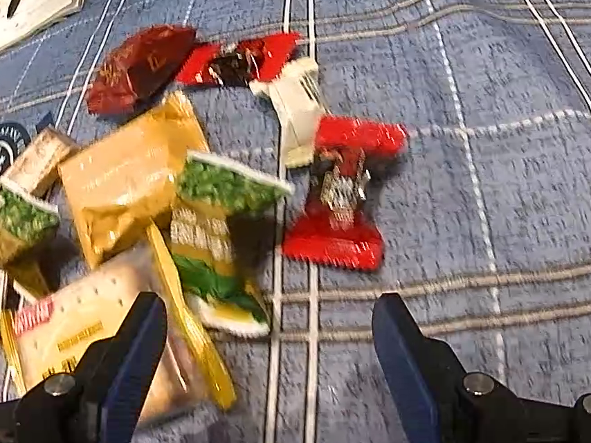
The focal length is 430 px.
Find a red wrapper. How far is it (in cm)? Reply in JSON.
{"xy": [333, 232], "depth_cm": 15.5}
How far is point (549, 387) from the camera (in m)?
0.114
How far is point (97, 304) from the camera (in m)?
0.159
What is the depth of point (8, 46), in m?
0.342
